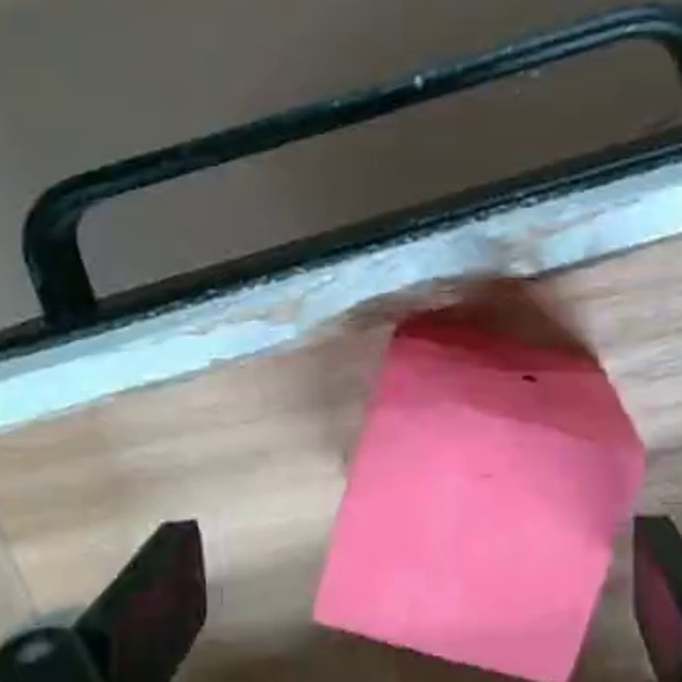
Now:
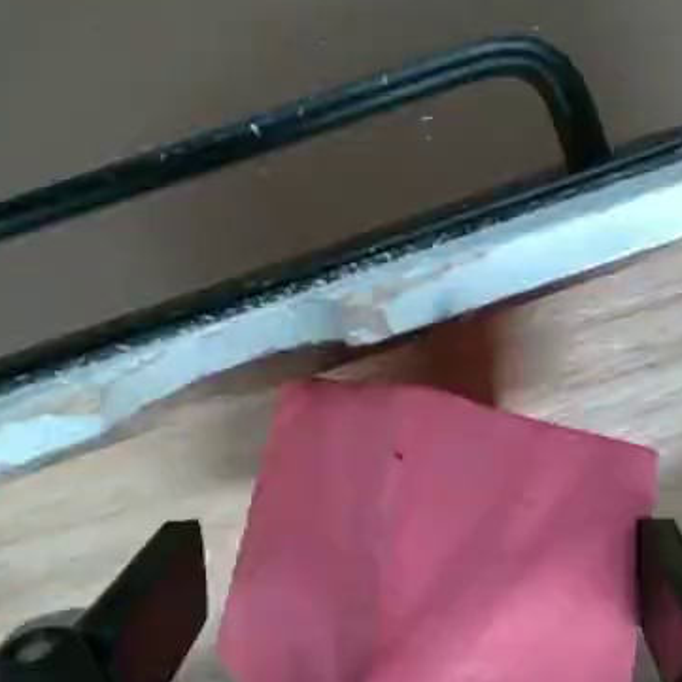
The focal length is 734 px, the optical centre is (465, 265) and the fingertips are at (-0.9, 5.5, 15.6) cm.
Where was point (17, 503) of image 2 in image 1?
[179, 402]
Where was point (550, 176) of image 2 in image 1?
out of view
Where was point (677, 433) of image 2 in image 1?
out of view
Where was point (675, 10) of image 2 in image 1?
out of view
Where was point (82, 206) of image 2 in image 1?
[259, 147]
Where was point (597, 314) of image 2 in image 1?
out of view
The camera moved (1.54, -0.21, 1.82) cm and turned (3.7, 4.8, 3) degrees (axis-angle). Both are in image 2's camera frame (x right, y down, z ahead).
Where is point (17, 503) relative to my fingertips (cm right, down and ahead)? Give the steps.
Same point in image 1: (179, 402)
Lens distortion: small
Without the rotation = (179, 402) rotated by (-3.7, -4.8, -3) degrees = (110, 475)
Shift in x = 110 - 17 = 93 px
Pixels from centre = 110 - 465 = -355 px
Depth = (focal length * move right - pixels from centre * move ahead) / shift = (734 * 1.54 - (-355) * 1.82) / 93 = (1130.36 - (-646.1)) / 93 = 1776.46 / 93 = 19.1 cm
Right of the camera ≈ -11.8 cm
Down from the camera ≈ 6.3 cm
Offset = (right, down, depth) - fingertips = (-11.8, 6.3, 19.1) - (-0.9, 5.5, 15.6) = (-10.9, 0.8, 3.5) cm
If I closed now, would that point be between the fingertips? no
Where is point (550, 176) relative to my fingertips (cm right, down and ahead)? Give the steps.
Same point in image 1: out of view, so can't triangulate
Depth by eye ≈ 15.4 cm
Right of the camera = (x - centre x) * depth / focal length = (550 - 465) * 15.4 / 734 = 1.8 cm
Down from the camera = (y - centre y) * depth / focal length = (176 - 265) * 15.4 / 734 = -1.9 cm
Offset = (right, down, depth) - fingertips = (1.8, -1.9, 15.4) - (-0.9, 5.5, 15.6) = (2.7, -7.4, -0.2) cm
If I closed now, would that point be between the fingertips? no
